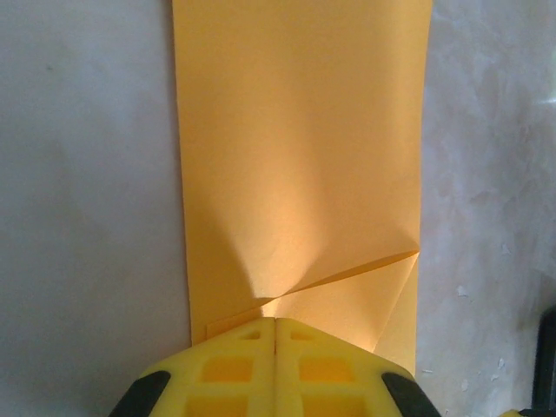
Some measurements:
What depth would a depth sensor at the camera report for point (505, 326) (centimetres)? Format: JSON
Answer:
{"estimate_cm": 20.5}
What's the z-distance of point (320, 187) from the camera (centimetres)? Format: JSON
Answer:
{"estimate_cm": 10.2}
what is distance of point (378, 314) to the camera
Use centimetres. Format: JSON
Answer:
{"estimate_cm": 12.5}
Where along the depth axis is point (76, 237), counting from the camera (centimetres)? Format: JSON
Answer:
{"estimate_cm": 6.6}
